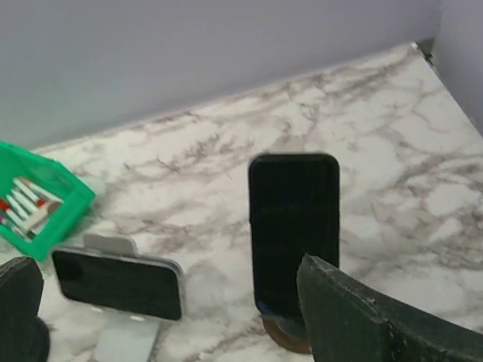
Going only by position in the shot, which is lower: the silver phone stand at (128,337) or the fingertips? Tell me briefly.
The silver phone stand at (128,337) is lower in the shot.
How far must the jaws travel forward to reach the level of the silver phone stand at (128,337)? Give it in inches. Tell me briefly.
Still 5.3 inches.
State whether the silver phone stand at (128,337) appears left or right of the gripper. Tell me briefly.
Hmm, left.
